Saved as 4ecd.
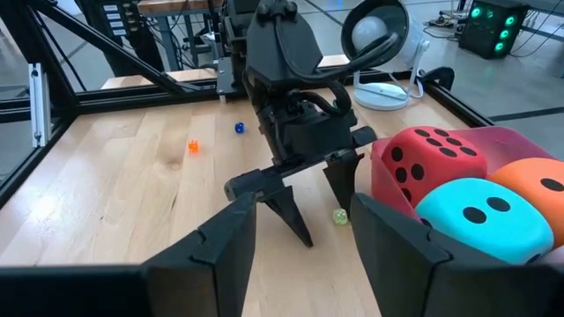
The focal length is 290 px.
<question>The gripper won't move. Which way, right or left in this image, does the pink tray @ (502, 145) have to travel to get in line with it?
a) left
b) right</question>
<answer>a</answer>
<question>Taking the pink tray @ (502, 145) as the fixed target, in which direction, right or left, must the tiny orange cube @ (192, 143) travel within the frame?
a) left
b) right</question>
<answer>b</answer>
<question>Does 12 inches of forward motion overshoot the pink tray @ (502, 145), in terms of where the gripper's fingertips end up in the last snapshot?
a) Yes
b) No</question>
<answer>a</answer>
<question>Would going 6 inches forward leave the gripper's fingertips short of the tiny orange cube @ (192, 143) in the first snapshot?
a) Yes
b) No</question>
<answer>a</answer>
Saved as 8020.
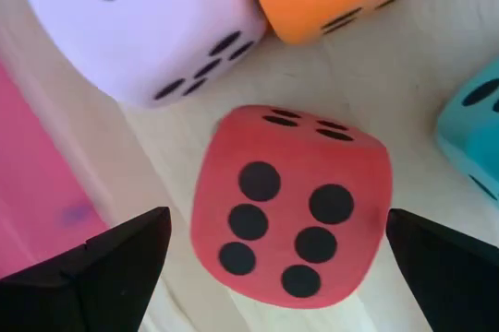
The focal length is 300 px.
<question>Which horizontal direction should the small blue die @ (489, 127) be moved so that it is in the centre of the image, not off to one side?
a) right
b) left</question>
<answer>b</answer>
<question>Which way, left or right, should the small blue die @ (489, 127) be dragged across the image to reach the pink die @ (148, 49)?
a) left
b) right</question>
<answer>a</answer>
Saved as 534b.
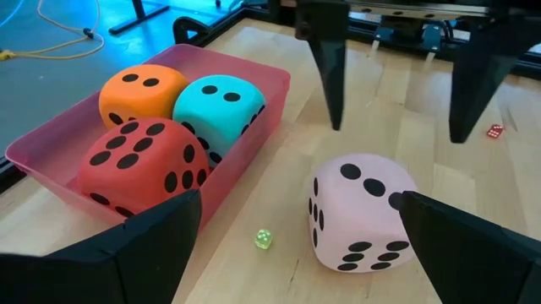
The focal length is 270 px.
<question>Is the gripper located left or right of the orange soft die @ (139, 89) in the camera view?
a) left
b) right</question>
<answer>b</answer>
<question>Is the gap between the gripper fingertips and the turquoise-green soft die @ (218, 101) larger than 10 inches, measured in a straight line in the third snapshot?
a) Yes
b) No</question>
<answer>b</answer>
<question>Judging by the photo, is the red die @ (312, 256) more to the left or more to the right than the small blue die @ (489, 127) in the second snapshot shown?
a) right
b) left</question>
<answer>b</answer>
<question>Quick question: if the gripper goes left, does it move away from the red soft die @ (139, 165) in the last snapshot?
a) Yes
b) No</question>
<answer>b</answer>
